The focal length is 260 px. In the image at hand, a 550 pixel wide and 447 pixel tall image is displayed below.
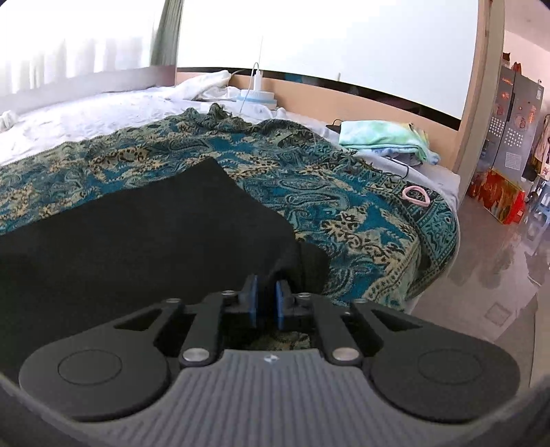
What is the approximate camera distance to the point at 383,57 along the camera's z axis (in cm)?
57.1

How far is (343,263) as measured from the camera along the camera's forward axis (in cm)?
20.4

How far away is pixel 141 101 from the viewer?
2.607 ft

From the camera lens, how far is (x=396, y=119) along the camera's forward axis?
621 mm

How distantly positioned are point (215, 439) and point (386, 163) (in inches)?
18.56

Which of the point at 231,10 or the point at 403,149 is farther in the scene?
the point at 231,10

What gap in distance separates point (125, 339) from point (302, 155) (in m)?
0.360

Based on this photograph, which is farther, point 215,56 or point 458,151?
point 215,56

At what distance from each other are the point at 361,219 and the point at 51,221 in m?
0.318

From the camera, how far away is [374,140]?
1.557 feet

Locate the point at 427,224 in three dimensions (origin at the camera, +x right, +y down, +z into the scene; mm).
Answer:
(200, 5, 291)

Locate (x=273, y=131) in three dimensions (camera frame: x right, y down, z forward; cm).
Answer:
(0.0, -17.4, 48.2)

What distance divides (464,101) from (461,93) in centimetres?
2.5

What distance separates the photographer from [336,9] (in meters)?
0.593

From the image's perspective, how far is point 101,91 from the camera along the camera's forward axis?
1.175m

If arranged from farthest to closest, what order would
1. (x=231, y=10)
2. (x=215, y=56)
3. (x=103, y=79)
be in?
(x=103, y=79) > (x=215, y=56) > (x=231, y=10)

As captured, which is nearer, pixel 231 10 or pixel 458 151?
pixel 458 151

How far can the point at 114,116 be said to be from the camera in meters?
0.631

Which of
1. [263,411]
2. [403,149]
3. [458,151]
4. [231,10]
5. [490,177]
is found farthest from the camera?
[490,177]

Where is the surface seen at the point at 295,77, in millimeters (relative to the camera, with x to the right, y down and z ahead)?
(81, -516, 821)

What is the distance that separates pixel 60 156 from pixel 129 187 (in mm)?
261

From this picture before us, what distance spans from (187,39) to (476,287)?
6.828 feet

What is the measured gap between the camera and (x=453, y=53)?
0.429 meters
